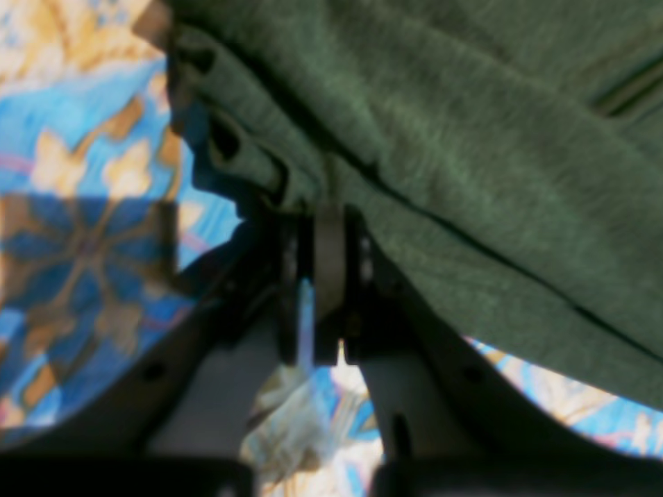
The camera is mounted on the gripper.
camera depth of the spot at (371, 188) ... 12.2 cm
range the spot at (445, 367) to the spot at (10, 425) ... 11.8 cm
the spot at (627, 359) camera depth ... 15.6 cm
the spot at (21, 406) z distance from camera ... 10.2 cm
